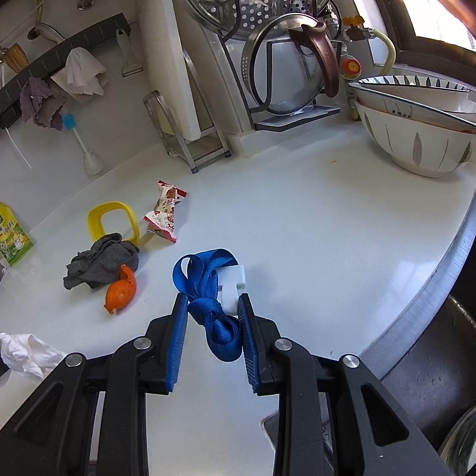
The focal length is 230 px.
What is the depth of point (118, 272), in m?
0.23
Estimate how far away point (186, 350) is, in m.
0.16
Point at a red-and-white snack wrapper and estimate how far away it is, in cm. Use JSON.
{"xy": [165, 212], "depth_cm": 27.4}
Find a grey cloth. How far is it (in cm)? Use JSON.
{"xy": [103, 264], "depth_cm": 23.1}
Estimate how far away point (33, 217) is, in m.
0.49
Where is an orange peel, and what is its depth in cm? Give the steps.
Pixel: (122, 291)
Opposite edges: (109, 284), (133, 298)
Size in pixels = √((133 - 109)² + (298 - 284)²) = 28 px
True size ≈ 2.7 cm
Distance from the camera = focal length × true size / size in pixels = 230 × 2.7 / 28 = 22.2 cm
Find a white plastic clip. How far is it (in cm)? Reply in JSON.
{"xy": [233, 287], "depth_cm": 13.5}
